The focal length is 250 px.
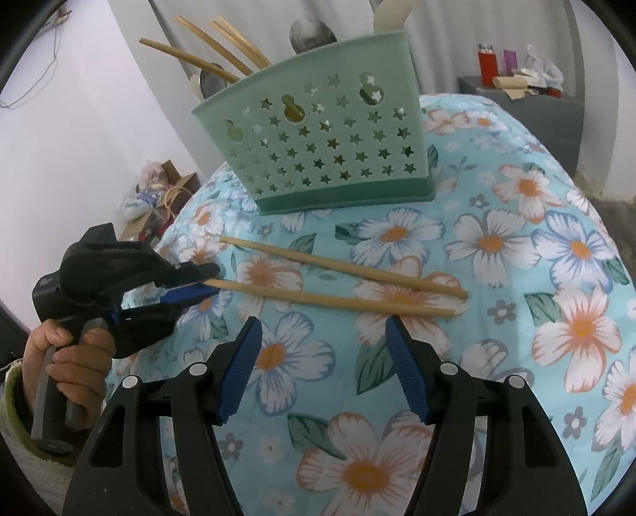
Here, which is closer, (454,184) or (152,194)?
(454,184)

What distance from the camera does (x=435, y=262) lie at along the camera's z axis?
0.497 ft

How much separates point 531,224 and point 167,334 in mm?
321

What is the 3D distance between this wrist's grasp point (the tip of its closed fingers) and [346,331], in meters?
0.019

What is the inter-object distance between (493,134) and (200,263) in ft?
1.137

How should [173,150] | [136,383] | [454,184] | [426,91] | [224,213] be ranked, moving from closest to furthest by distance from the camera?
[136,383]
[454,184]
[224,213]
[426,91]
[173,150]

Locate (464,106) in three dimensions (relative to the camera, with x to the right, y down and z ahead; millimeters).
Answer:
(199, -221, 251)

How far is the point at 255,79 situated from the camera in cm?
12.5

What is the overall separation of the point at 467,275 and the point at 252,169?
0.611 ft

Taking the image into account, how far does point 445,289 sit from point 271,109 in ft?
0.546

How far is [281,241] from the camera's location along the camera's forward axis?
0.667 ft

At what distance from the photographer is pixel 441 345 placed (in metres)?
0.117

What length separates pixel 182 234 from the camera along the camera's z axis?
30.3cm

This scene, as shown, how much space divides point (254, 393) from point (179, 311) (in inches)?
4.49

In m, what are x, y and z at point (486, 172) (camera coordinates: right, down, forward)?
(0.145, -0.080, 0.173)

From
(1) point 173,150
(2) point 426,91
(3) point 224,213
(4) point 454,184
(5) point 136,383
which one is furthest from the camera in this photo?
(1) point 173,150

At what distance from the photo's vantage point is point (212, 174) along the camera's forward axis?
1168 millimetres

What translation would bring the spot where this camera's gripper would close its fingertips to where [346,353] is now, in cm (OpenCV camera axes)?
(1.2, 1.6, 0.5)

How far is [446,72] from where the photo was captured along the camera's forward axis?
2.244ft

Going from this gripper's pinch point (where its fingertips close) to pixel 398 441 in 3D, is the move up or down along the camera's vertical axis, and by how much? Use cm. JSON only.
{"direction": "down", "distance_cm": 5.4}

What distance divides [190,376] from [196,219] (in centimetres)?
29.7

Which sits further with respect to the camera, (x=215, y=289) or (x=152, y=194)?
(x=152, y=194)

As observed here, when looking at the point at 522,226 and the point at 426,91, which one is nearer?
the point at 522,226

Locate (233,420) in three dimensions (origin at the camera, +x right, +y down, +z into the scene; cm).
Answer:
(-5.9, 10.2, 12.6)

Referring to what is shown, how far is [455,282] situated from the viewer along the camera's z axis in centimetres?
13.7

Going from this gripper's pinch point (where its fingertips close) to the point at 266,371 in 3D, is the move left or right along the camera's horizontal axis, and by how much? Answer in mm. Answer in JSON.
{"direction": "left", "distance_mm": 38}

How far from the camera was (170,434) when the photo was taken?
0.126 meters
